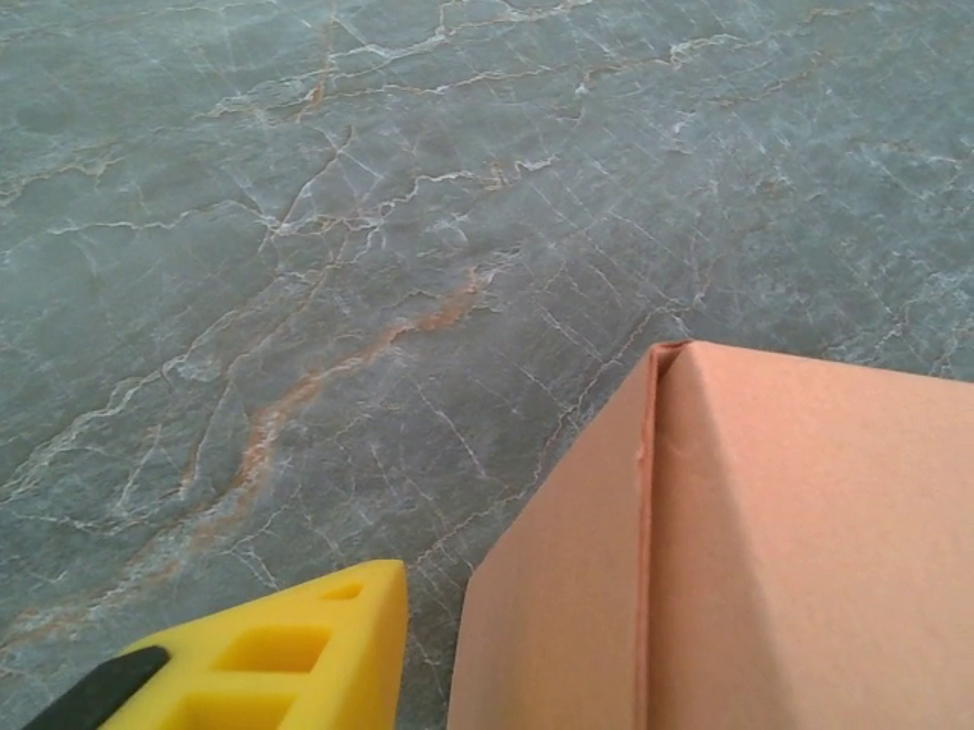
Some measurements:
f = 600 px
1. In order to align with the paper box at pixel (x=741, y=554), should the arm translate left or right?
For the paper box at pixel (x=741, y=554), it's right.
